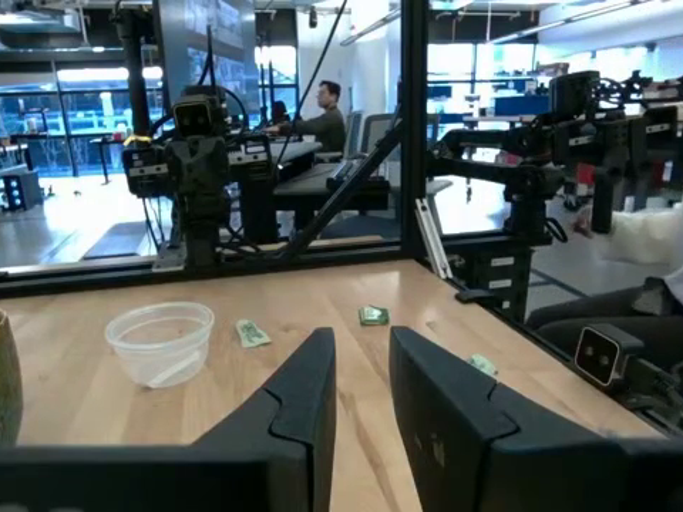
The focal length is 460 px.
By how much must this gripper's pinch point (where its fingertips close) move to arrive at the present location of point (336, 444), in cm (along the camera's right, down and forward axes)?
(-0.8, 12.6, 24.6)

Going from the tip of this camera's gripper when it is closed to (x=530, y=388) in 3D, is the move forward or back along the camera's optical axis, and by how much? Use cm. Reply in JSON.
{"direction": "forward", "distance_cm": 31.8}

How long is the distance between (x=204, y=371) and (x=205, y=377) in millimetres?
11

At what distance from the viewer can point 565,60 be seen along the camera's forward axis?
498.5 centimetres

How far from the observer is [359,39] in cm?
489.6

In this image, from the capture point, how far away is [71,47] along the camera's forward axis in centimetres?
456.3

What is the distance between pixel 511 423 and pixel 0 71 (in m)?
5.968

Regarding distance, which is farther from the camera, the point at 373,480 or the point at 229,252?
the point at 229,252

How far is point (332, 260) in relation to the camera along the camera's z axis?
2.610ft

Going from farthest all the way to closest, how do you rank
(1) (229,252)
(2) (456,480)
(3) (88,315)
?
(1) (229,252), (3) (88,315), (2) (456,480)

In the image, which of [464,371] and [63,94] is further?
[63,94]

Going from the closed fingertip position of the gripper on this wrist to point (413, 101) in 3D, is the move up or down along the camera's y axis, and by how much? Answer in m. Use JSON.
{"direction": "up", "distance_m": 0.264}

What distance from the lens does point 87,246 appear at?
11.100ft

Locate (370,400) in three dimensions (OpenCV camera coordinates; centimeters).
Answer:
(2.6, 13.0, 41.4)

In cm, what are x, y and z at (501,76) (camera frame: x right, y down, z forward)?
(165.4, -186.9, 487.8)

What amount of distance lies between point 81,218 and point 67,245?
0.946 m

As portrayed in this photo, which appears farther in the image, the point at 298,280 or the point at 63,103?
the point at 63,103

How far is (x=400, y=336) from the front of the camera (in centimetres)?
10.1

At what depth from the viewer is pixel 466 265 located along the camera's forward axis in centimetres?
84.5

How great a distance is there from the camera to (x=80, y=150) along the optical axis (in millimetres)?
4709

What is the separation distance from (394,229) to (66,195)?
5099mm

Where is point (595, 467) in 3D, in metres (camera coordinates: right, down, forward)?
(0.022, 0.018, 0.040)

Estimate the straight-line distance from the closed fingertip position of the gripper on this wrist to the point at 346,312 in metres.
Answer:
0.497

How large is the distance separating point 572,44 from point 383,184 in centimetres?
485.7

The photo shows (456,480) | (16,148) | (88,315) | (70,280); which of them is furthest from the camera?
(16,148)

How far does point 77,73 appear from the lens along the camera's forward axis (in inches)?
180.07

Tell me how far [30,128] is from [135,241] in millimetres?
2391
